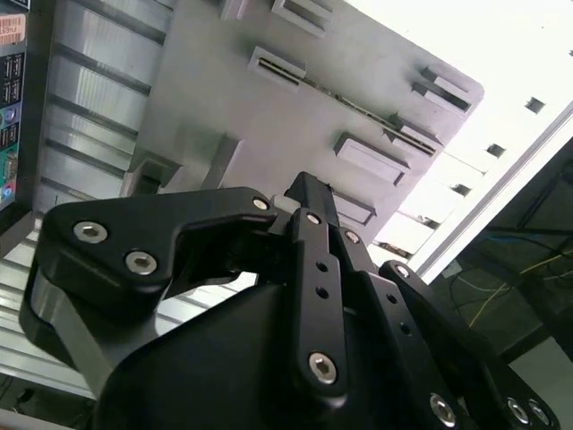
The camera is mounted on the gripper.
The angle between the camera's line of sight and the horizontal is 58 degrees.
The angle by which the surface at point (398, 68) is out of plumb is 89 degrees.
